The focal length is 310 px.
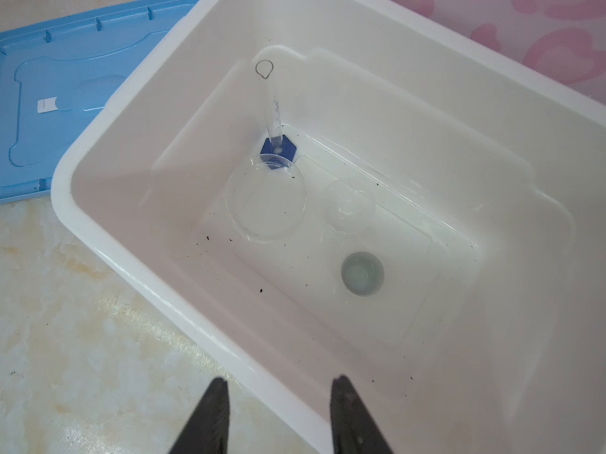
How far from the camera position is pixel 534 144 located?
22.8cm

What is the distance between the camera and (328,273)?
33.8cm

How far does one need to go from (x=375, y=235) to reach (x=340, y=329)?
0.330ft

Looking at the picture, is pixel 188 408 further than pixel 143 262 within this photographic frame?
Yes

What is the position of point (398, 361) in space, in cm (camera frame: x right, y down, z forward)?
(9.2, 12.3, 31.9)

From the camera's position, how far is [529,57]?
0.352 metres

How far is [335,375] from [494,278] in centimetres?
17.2

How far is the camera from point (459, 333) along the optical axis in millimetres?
310

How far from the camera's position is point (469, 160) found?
26.9cm

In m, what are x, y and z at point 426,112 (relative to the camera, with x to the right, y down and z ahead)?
(0.098, -0.086, 0.257)

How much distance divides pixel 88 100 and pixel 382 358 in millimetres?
460

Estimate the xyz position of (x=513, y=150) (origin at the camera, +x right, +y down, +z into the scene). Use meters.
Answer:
(0.153, -0.053, 0.241)

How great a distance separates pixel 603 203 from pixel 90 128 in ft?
1.123

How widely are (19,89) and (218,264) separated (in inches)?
14.35

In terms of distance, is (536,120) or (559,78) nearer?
(536,120)

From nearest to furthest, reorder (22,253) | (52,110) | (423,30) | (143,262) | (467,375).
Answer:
(143,262), (423,30), (467,375), (22,253), (52,110)

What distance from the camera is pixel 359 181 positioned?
0.364 meters

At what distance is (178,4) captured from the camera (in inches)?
16.67

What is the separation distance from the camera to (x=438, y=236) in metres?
0.350

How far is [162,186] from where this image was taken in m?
0.260

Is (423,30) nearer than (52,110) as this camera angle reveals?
Yes

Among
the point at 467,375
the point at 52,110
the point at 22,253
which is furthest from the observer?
the point at 52,110

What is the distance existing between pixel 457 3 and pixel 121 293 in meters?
0.460
